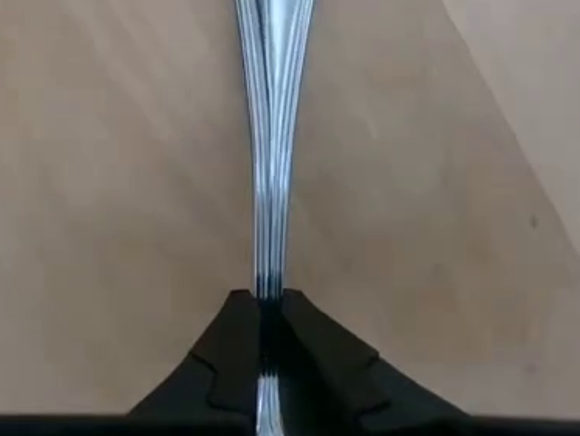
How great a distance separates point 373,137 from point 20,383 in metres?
0.101

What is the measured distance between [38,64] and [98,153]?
24mm

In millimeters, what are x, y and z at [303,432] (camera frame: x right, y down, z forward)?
(2, 33, 78)

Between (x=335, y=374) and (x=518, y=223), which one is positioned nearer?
(x=335, y=374)

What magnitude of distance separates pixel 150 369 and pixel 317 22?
0.088 meters

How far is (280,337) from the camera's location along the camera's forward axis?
0.090 meters

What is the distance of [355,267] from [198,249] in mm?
36

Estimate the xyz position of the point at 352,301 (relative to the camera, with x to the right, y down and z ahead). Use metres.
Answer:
(0.014, 0.019, 0.120)

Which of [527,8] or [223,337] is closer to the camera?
[223,337]

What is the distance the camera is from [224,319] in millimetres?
87

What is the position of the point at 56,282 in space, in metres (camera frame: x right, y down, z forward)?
(-0.055, 0.015, 0.111)

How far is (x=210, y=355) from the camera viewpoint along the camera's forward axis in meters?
0.072

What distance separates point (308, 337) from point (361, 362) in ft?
0.035

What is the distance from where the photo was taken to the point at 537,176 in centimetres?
12.1

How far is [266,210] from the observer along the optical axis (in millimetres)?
112

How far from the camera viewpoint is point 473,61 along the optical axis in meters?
0.116

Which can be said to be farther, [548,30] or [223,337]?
[548,30]

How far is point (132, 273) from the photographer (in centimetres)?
11.3

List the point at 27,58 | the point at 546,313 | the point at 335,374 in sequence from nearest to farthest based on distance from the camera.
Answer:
the point at 335,374 < the point at 27,58 < the point at 546,313

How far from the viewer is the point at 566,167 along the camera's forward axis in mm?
121

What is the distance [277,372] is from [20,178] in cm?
7.1

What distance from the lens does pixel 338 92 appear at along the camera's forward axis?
0.114 meters

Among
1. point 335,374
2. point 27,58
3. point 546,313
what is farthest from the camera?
point 546,313
